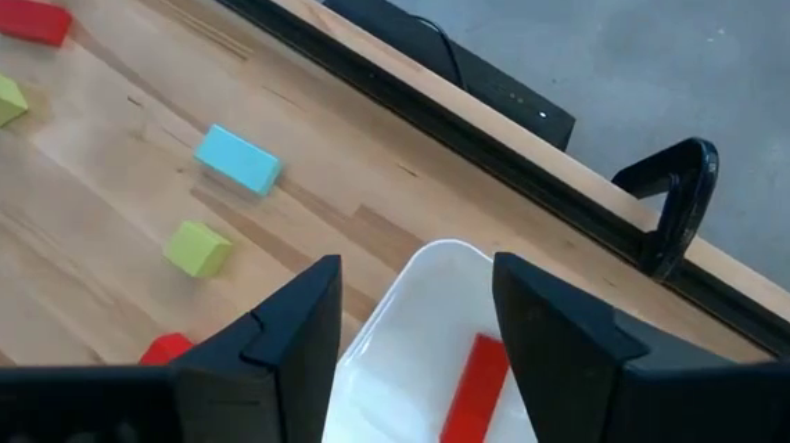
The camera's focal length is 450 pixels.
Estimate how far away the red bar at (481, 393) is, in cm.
29.6
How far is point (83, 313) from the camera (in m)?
0.347
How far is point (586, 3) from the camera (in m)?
1.279
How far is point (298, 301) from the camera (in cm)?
8.0
